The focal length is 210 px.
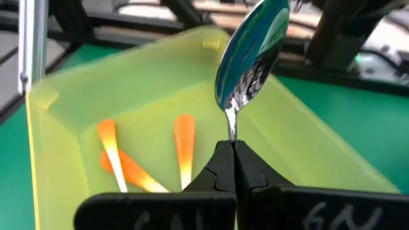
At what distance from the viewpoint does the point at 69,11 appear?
285 millimetres

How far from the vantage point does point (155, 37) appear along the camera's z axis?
0.308 metres

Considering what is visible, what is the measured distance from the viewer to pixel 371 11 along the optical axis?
192 mm

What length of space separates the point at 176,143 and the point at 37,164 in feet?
0.361

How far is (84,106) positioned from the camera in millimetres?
213

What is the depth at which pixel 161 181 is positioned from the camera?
0.625 ft

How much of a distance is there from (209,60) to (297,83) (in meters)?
0.119

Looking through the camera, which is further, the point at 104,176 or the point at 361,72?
the point at 361,72

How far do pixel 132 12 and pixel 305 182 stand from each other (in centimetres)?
35.8

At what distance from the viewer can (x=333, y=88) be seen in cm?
26.4

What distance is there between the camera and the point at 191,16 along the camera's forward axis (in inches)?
10.17

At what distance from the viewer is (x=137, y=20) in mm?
319

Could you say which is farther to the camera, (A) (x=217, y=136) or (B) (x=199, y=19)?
(B) (x=199, y=19)

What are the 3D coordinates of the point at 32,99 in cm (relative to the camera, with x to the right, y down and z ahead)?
(-14.7, -1.4, 17.4)

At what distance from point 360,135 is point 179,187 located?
197mm

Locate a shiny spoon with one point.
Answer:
(253, 51)

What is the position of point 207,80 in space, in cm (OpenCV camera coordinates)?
(0.3, -4.5, 26.5)

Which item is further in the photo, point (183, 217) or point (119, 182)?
point (119, 182)
